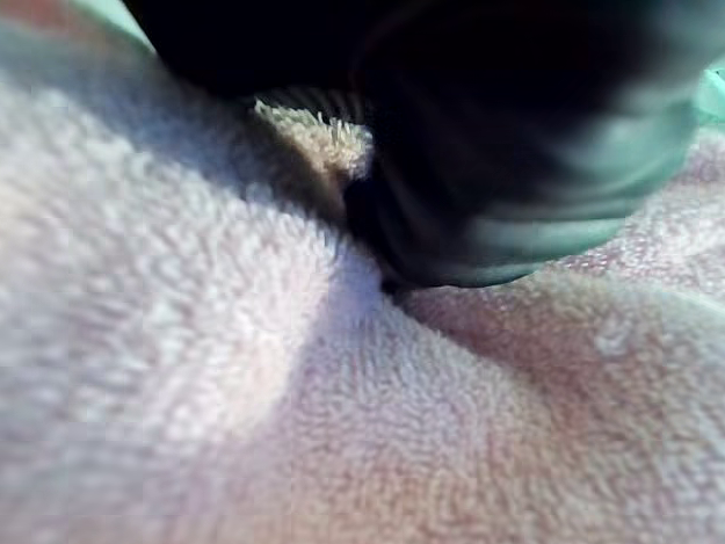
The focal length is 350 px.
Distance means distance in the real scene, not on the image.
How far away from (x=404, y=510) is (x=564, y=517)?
0.097ft

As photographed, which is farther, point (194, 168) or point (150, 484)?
point (194, 168)

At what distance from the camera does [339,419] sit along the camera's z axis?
6.9cm

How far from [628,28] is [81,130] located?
0.274 feet

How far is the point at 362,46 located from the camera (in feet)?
0.204

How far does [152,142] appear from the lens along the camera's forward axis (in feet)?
0.236

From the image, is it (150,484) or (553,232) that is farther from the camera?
(553,232)

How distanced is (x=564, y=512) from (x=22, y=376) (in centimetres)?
8.9

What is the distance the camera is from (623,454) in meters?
0.067

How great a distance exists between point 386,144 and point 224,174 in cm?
3.5

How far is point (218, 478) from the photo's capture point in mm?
54

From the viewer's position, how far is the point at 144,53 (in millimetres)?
83

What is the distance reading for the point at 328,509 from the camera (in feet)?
0.195

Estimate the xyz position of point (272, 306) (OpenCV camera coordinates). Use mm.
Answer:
(-18, 7, 72)

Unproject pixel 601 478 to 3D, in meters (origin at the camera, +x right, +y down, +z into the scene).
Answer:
(0.046, 0.040, 0.065)

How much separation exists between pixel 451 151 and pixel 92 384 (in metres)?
0.068

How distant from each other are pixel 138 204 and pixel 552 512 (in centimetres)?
9.3

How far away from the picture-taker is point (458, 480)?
66 mm

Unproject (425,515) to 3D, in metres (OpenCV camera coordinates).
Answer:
(0.011, 0.044, 0.062)

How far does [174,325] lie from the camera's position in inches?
2.28

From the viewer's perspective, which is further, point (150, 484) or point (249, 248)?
point (249, 248)
